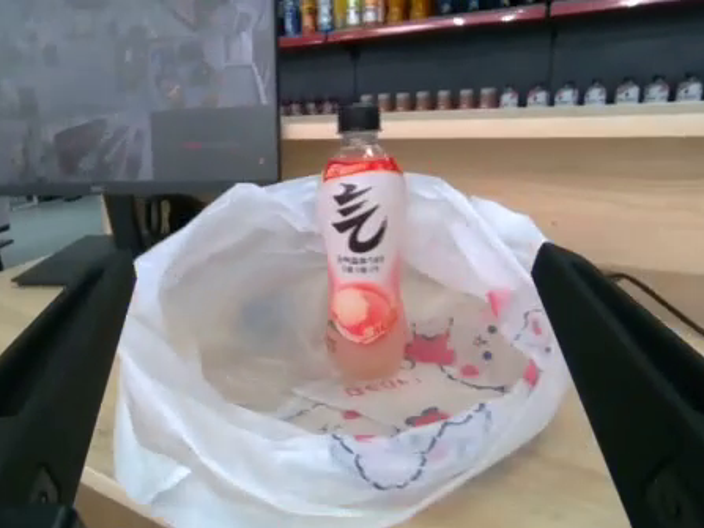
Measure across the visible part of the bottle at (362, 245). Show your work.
Actual size ≈ 21.2 cm
Edge pixels: (362, 104), (362, 380)
Size in the image = 380 - 104 = 276 px
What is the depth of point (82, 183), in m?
0.687
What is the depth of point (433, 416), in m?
0.375
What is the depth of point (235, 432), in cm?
33.0
